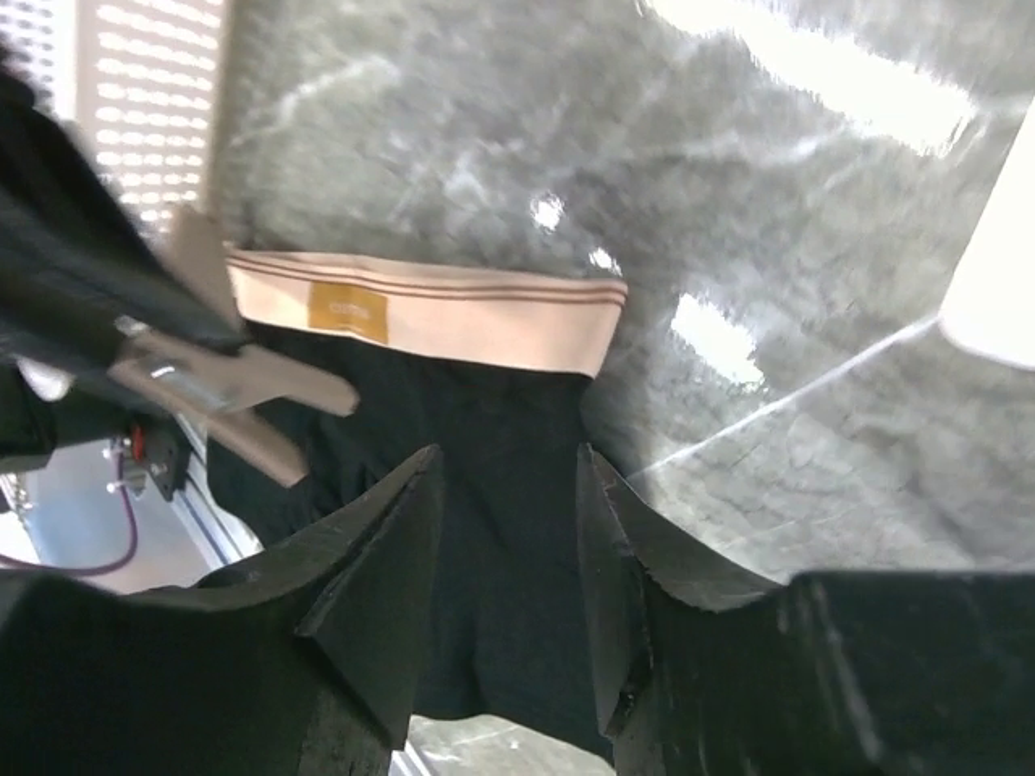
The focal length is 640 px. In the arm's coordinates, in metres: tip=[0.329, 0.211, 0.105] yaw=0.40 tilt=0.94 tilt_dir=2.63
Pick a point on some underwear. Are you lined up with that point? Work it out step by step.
Underwear: pixel (473, 362)
Going straight down, the gripper lands at: (687, 401)
Gap right in the image ~ -0.097 m
Gap up in the image ~ 0.004 m
Image right, in the arm's axes = (cos(yaw), sin(yaw)) = (cos(0.40), sin(0.40)) = (0.921, 0.389)
Image up, in the arm's axes = (-sin(yaw), cos(yaw)) = (-0.389, 0.921)
Move = gap right * image right + gap up * image up = -0.097 * (0.921, 0.389) + 0.004 * (-0.389, 0.921) = (-0.091, -0.034) m
New position = tip + move = (0.329, 0.211) + (-0.091, -0.034) = (0.238, 0.177) m
Length of the move = sqrt((-0.091)**2 + (-0.034)**2) = 0.097 m
Lined up (within 0.02 m)? 0.097 >= 0.02, so no
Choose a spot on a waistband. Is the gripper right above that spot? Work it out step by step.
Waistband: pixel (482, 316)
Going straight down, the gripper lands at: (687, 401)
Gap right in the image ~ -0.090 m
Gap up in the image ~ 0.025 m
Image right, in the arm's axes = (cos(yaw), sin(yaw)) = (cos(0.40), sin(0.40)) = (0.921, 0.389)
Image up, in the arm's axes = (-sin(yaw), cos(yaw)) = (-0.389, 0.921)
Move = gap right * image right + gap up * image up = -0.090 * (0.921, 0.389) + 0.025 * (-0.389, 0.921) = (-0.093, -0.012) m
New position = tip + move = (0.329, 0.211) + (-0.093, -0.012) = (0.236, 0.199) m
Length of the move = sqrt((-0.093)**2 + (-0.012)**2) = 0.094 m
Lined up (within 0.02 m)? 0.094 >= 0.02, so no
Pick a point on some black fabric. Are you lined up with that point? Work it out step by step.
Black fabric: pixel (508, 615)
Going straight down, the gripper lands at: (687, 401)
Gap right in the image ~ -0.082 m
Gap up in the image ~ -0.110 m
Image right, in the arm's axes = (cos(yaw), sin(yaw)) = (cos(0.40), sin(0.40)) = (0.921, 0.389)
Image up, in the arm's axes = (-sin(yaw), cos(yaw)) = (-0.389, 0.921)
Move = gap right * image right + gap up * image up = -0.082 * (0.921, 0.389) + (-0.110) * (-0.389, 0.921) = (-0.033, -0.133) m
New position = tip + move = (0.329, 0.211) + (-0.033, -0.133) = (0.296, 0.078) m
Length of the move = sqrt((-0.033)**2 + (-0.133)**2) = 0.137 m
Lined up (within 0.02 m)? 0.137 >= 0.02, so no
